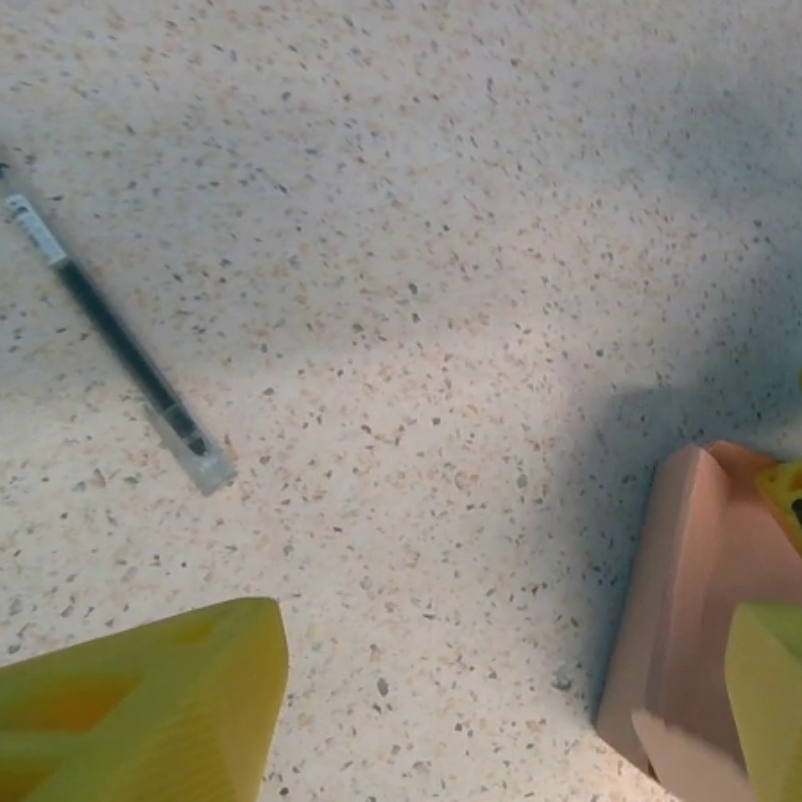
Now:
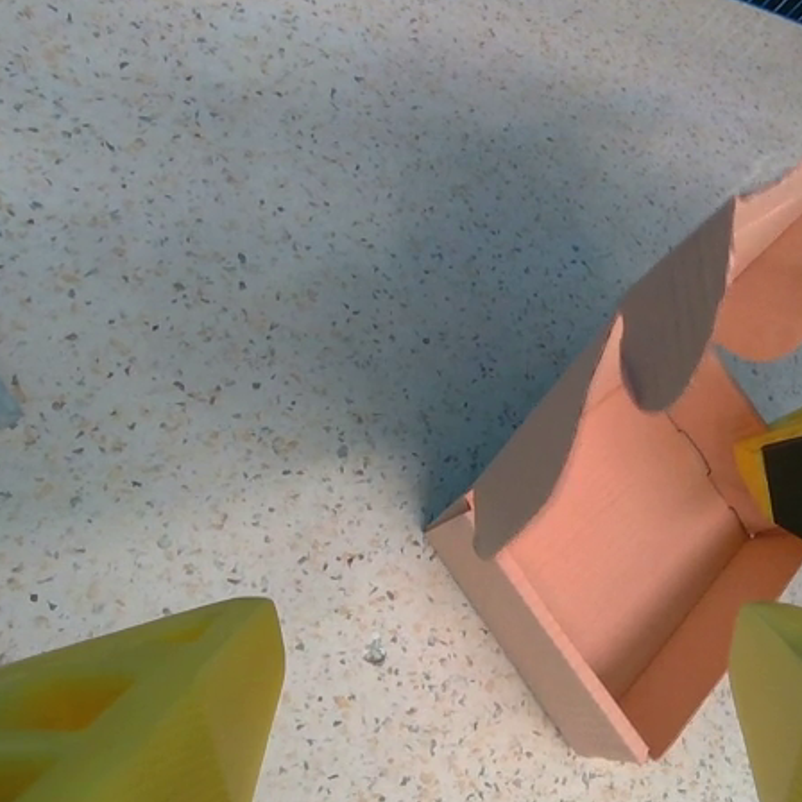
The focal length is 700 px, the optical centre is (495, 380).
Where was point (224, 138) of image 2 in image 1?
[386, 159]
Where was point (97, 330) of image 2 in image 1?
[289, 382]
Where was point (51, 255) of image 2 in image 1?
[242, 311]
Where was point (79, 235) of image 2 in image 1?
[265, 287]
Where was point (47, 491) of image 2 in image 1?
[264, 542]
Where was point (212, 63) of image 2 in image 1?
[368, 75]
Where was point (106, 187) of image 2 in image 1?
[283, 232]
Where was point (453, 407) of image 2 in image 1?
[630, 423]
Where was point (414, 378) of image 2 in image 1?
[588, 396]
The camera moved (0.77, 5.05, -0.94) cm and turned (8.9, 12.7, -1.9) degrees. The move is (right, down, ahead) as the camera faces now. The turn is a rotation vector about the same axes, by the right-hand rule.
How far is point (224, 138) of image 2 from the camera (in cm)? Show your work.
In image 1: (386, 159)
Lens distortion: small
Without the rotation = (386, 159) rotated by (-8.9, -12.7, 1.9) degrees = (232, 259)
Disparity in y = 259 - 138 = 121 px
Pixels from centre = 259 - 380 = -121 px
Depth = (focal length * move down - pixels from centre * move ahead) / disparity = (700 * 5.05 - (-121) * (-0.94)) / 121 = (3535 - 113.74) / 121 = 3421.26 / 121 = 28.3 cm
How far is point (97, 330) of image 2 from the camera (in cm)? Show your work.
In image 1: (289, 382)
Lens distortion: small
Without the rotation = (289, 382) rotated by (-8.9, -12.7, 1.9) degrees = (99, 487)
Disparity in y = 487 - 330 = 157 px
Pixels from centre = 487 - 380 = 107 px
Depth = (focal length * move down - pixels from centre * move ahead) / disparity = (700 * 5.05 - 107 * (-0.94)) / 157 = (3535 - (-100.58)) / 157 = 3635.58 / 157 = 23.2 cm
